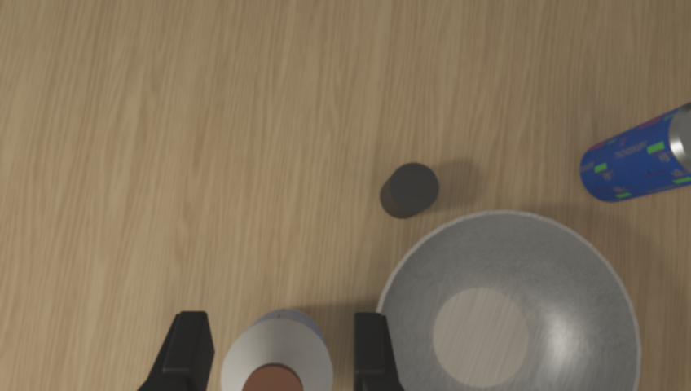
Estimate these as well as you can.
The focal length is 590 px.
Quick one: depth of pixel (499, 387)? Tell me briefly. The scene depth at pixel (499, 387) is 474 mm.
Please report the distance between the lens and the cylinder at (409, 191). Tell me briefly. The scene depth at the cylinder at (409, 191) is 438 mm.
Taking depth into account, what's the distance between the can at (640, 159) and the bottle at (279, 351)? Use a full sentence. From the can at (640, 159) to the bottle at (279, 351) it is 285 mm.
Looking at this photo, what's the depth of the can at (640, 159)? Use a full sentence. Relative to the camera, the can at (640, 159) sits at a depth of 413 mm.
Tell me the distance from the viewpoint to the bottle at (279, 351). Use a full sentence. The distance between the camera and the bottle at (279, 351) comes out to 312 mm.
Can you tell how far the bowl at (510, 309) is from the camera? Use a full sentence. Relative to the camera, the bowl at (510, 309) sits at a depth of 484 mm.
